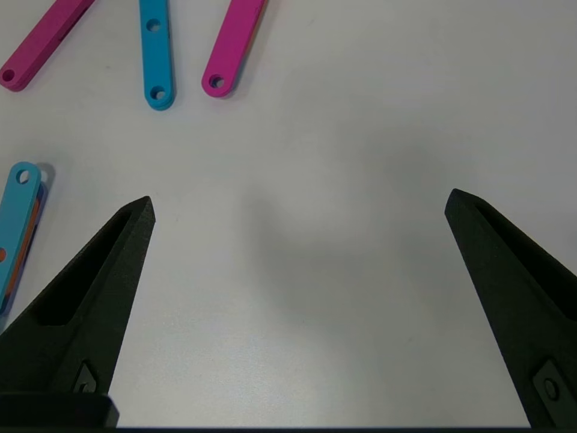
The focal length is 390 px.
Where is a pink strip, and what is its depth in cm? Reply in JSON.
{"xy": [236, 41], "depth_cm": 24.3}
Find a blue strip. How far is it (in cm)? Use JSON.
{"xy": [156, 30], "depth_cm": 25.7}
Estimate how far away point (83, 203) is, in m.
0.25
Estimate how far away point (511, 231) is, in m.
0.10
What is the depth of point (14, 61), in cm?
26.4
